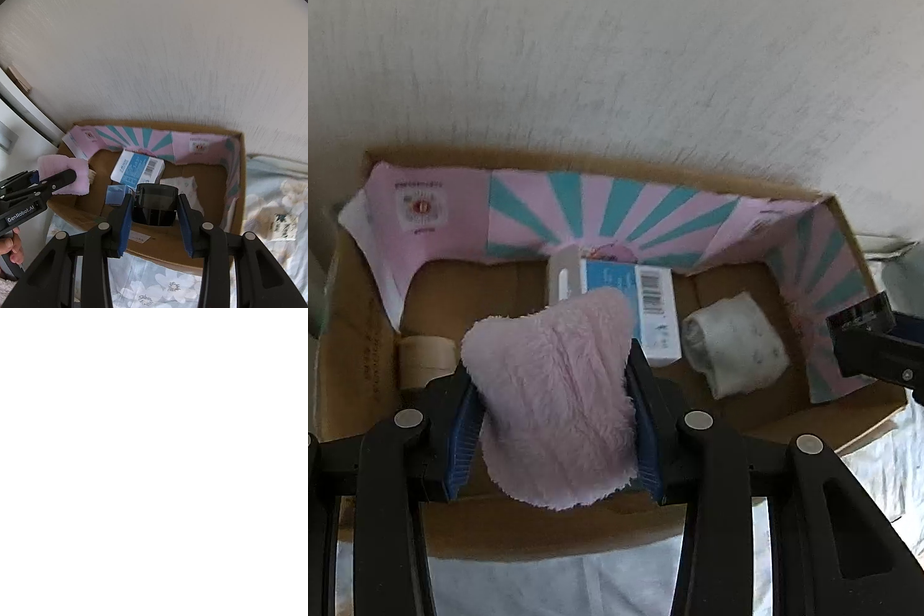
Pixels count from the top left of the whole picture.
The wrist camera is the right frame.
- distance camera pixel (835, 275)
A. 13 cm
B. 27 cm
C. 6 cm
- B
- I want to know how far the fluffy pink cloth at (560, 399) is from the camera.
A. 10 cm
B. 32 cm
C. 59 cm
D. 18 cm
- A
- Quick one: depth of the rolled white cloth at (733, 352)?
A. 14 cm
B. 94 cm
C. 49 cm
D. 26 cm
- D
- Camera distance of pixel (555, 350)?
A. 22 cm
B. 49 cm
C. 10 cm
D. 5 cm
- C
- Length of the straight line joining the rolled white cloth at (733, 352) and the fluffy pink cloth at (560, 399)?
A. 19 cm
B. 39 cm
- A
